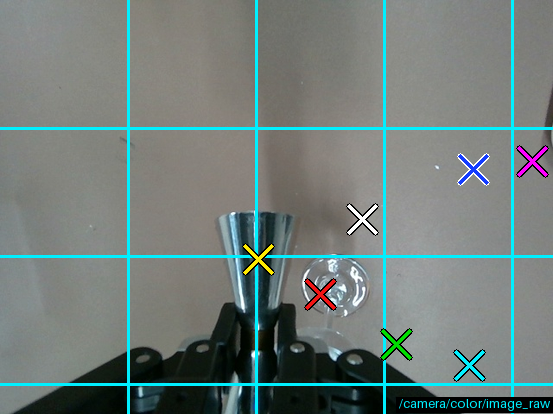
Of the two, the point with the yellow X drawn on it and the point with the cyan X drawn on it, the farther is the point with the cyan X drawn on it.
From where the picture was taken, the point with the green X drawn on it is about 13.6 in away.
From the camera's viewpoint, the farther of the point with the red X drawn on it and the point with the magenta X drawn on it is the point with the red X drawn on it.
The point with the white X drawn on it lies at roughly 12.5 in from the camera.
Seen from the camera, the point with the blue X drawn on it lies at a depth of 11.1 in.
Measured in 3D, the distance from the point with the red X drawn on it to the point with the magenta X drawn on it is 8.7 in.
